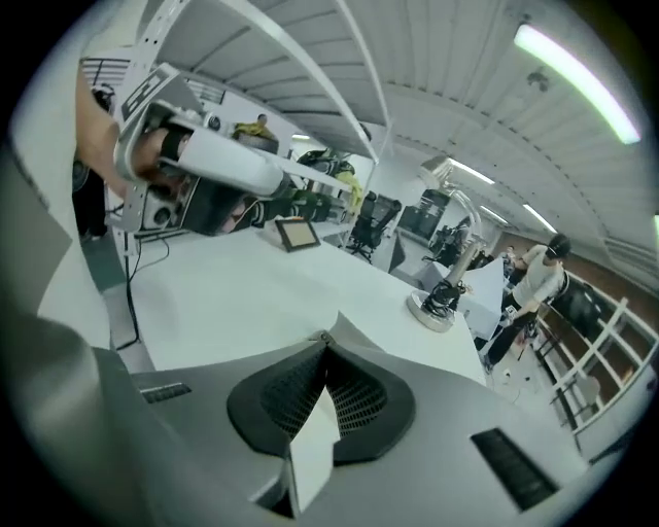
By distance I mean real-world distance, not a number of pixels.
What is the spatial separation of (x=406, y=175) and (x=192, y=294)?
16.329 feet

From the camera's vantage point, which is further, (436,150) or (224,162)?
(436,150)

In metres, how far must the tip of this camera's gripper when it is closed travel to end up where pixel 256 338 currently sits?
0.155

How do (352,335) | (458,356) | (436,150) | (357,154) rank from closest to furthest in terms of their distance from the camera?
(352,335) < (458,356) < (357,154) < (436,150)

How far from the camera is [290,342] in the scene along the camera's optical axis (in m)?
0.219

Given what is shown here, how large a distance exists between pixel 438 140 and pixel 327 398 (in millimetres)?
4152

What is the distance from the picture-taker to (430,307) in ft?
1.187

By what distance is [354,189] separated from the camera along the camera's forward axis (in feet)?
4.348

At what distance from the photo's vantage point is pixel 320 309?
30.4 centimetres

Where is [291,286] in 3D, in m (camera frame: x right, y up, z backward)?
(-0.087, -0.053, -0.337)

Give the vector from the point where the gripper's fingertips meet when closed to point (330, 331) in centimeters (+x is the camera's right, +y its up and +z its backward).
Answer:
(0.5, -5.7, -12.9)

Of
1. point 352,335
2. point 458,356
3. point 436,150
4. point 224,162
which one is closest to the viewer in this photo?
point 224,162

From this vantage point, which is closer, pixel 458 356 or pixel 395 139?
pixel 458 356

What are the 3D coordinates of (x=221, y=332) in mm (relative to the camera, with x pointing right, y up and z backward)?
(-160, -103, -189)

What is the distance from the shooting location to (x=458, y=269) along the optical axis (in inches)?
12.47

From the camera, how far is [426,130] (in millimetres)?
2231

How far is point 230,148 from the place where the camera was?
0.251ft

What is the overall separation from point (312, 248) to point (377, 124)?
1802mm

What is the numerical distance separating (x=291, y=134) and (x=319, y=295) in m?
3.959

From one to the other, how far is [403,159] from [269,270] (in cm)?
496.4

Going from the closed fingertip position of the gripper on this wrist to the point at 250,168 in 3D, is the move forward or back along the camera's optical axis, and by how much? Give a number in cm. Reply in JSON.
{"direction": "back", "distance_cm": 2.0}

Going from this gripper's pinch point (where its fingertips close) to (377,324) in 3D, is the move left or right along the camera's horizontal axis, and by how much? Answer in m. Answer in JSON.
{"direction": "right", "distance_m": 0.106}

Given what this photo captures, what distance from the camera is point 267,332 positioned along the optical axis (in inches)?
8.62

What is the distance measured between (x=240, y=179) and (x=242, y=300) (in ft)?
0.763

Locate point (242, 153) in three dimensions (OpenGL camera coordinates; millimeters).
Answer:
(-57, 71, -81)

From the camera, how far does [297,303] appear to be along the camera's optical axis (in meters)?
0.298

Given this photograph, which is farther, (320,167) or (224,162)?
(320,167)
